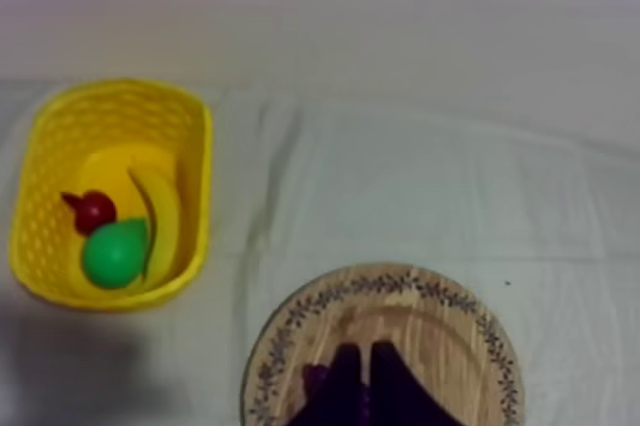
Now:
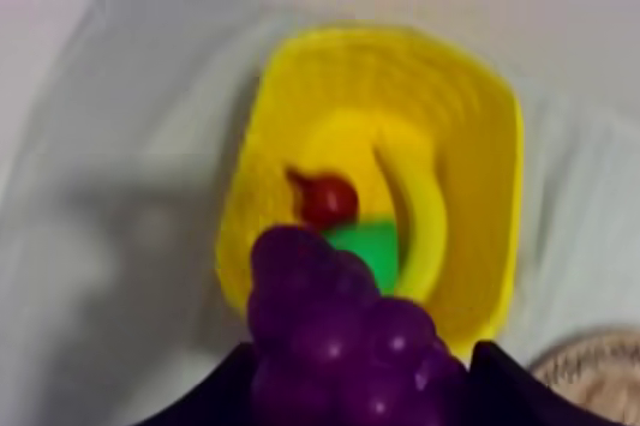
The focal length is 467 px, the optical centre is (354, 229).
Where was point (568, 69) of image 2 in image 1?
[282, 71]
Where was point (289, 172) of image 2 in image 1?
[64, 196]
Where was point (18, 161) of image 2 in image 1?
out of view
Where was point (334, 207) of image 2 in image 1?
[96, 214]
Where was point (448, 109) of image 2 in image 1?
[171, 127]
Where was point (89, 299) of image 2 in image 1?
out of view
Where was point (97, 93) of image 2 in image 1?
out of view
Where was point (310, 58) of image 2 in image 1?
[65, 113]
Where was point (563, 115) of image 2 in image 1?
[284, 109]
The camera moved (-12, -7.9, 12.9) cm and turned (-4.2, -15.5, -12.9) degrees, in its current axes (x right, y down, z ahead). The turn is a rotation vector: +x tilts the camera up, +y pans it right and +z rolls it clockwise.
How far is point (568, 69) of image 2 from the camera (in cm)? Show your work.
In image 1: (282, 71)
Lens distortion: too large to triangulate
Estimated depth ≈ 45.4 cm
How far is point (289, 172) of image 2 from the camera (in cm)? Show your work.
In image 1: (64, 196)
Lens distortion: too large to triangulate
Estimated depth ≈ 38.3 cm
